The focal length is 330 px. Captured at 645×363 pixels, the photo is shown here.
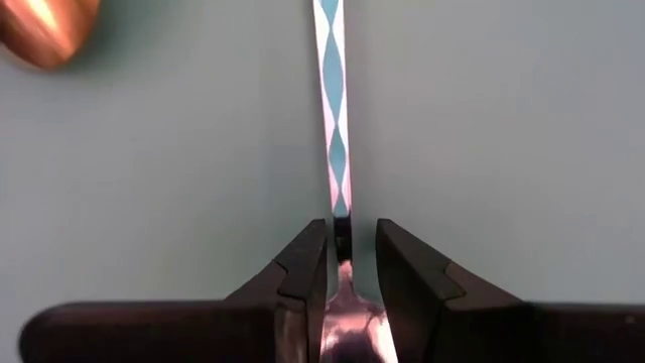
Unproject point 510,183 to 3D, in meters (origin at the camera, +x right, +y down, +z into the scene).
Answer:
(0.068, 0.001, 0.117)

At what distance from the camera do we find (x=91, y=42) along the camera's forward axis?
11.3 centimetres

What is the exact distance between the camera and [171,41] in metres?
0.11

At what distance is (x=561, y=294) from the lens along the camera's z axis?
119 millimetres

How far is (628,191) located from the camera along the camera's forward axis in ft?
0.39

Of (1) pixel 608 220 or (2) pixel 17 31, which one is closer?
(2) pixel 17 31

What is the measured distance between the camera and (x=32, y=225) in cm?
11.3

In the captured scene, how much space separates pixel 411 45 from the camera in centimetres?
11.6

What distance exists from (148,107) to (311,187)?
0.208 feet

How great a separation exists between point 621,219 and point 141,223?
173mm

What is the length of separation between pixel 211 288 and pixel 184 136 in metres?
0.05

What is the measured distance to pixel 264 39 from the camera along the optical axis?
11.4 centimetres

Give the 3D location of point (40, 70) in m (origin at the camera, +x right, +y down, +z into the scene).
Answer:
(-0.097, -0.038, 0.113)

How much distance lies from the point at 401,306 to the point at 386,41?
3.42 inches

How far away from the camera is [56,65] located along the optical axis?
0.345 feet

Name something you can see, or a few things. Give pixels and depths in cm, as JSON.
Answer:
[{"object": "bowl", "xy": [45, 27], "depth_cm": 9.8}, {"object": "silver spoon", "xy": [333, 111], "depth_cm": 11.1}]
